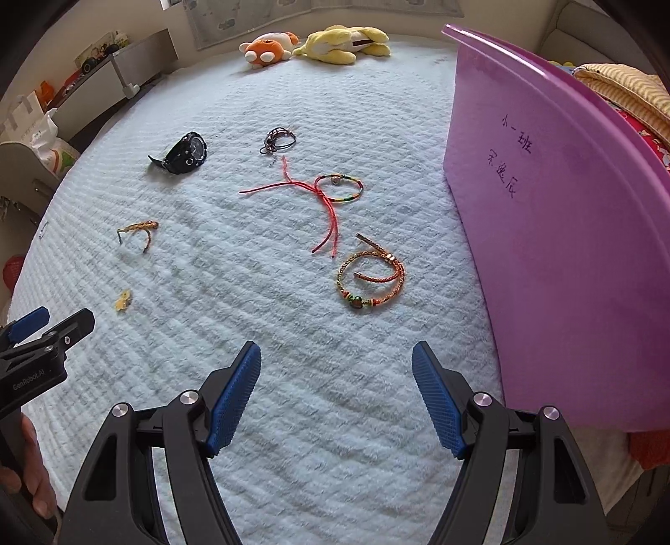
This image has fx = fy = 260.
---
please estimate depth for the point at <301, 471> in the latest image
153 millimeters.
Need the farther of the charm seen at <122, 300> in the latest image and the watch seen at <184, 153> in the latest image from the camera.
The watch.
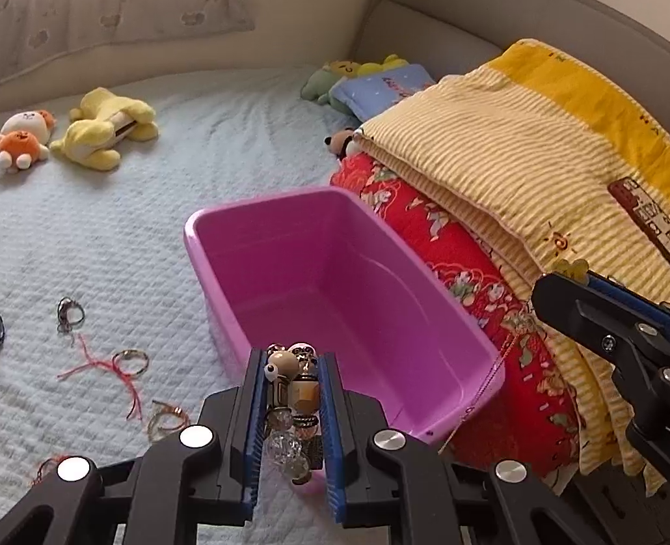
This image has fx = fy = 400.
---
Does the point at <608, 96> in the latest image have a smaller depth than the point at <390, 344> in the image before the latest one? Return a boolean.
False
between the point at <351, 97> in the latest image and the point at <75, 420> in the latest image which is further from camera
The point at <351, 97> in the latest image.
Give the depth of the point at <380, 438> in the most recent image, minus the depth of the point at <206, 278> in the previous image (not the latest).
-141 millimeters.
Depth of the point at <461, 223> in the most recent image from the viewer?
522 millimeters.
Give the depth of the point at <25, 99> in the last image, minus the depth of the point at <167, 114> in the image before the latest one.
463 millimeters.
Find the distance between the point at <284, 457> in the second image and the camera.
106 millimeters.
